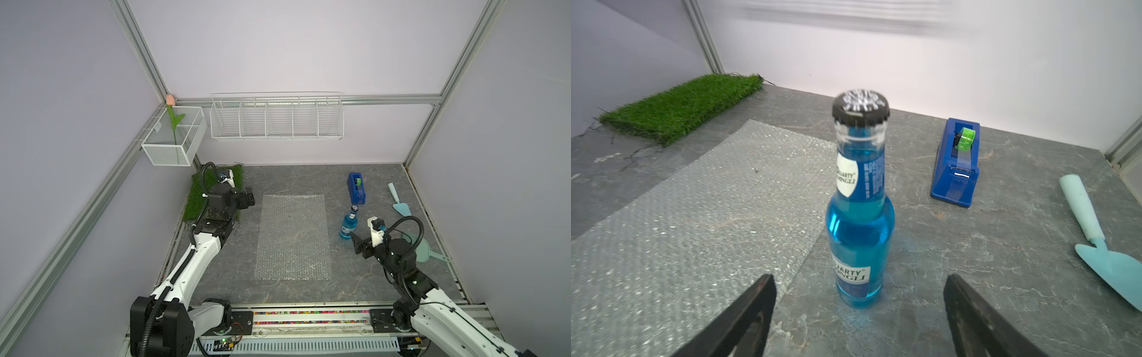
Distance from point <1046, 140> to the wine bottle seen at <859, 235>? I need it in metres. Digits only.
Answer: 0.549
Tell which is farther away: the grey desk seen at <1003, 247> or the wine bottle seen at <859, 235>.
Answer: grey desk
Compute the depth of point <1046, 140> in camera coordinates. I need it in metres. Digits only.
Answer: 0.457
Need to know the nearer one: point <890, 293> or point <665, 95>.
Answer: point <890, 293>
